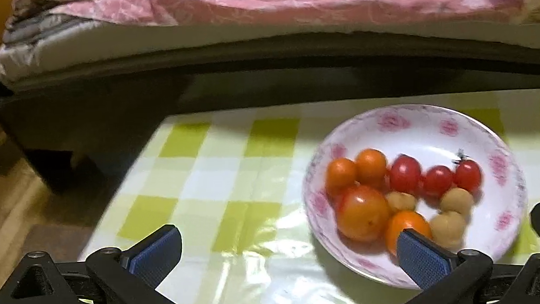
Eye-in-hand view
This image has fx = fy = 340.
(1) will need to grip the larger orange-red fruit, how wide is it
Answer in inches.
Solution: It's about 1.6 inches across.
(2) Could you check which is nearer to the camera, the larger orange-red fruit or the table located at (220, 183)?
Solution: It looks like the larger orange-red fruit is nearer.
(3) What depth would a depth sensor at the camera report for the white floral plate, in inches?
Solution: It's roughly 9.9 inches from the lens.
